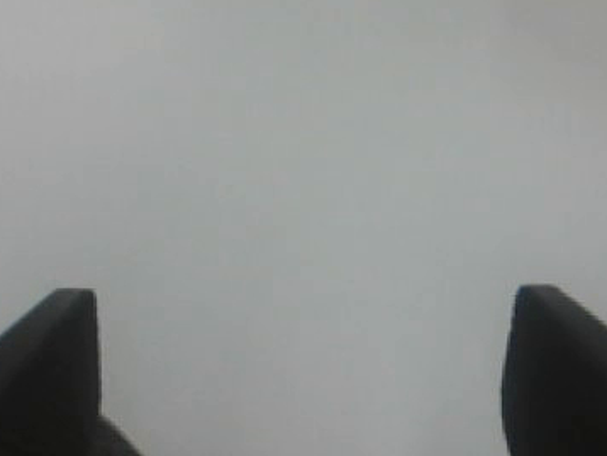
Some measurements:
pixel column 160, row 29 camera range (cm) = 41.5
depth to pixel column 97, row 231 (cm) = 36.9
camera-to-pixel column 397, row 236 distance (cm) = 36.5
